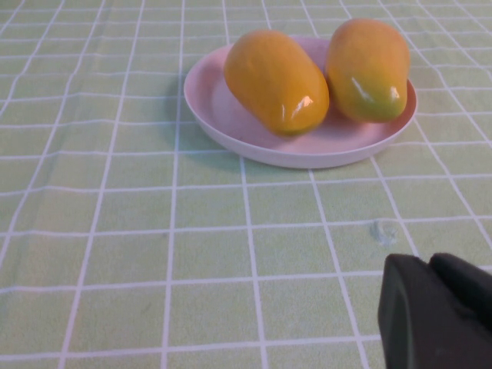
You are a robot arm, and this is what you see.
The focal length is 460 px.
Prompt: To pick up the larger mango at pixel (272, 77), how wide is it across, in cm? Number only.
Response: 6.3

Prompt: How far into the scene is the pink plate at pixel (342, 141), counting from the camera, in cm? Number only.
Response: 35.5

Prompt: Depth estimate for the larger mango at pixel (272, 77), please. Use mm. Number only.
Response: 330

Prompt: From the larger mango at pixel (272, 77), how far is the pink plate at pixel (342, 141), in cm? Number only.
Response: 7.4

